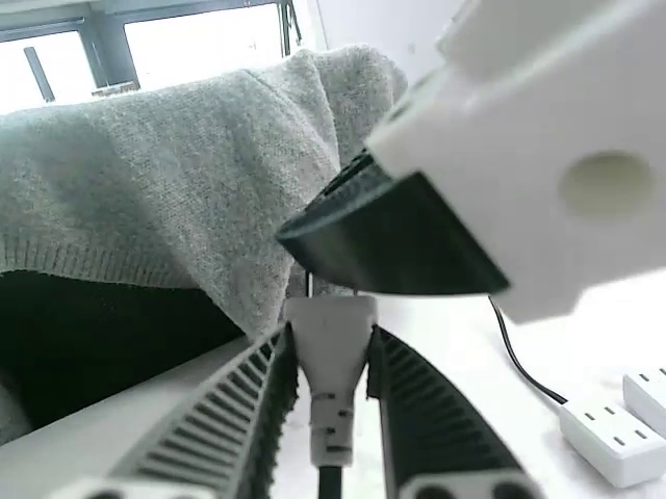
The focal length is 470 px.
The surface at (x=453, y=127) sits 7 centimeters from the camera.
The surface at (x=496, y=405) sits 28 centimeters from the camera.
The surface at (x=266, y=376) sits 11 centimeters from the camera.
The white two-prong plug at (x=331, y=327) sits 12 centimeters from the camera.
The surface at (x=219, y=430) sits 9 centimeters from the camera.
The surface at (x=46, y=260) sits 35 centimeters from the camera.
